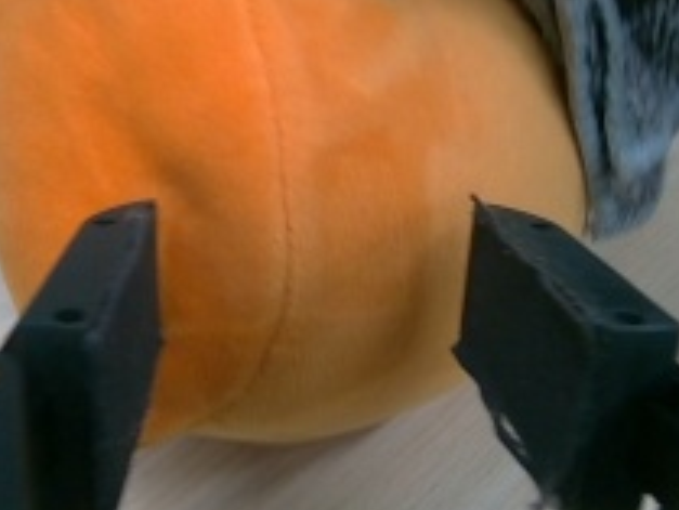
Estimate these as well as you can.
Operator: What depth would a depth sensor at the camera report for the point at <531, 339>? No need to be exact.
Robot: About 0.09 meters
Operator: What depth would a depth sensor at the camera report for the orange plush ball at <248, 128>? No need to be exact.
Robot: About 0.09 meters
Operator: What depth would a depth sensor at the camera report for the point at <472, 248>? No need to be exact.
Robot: About 0.10 meters
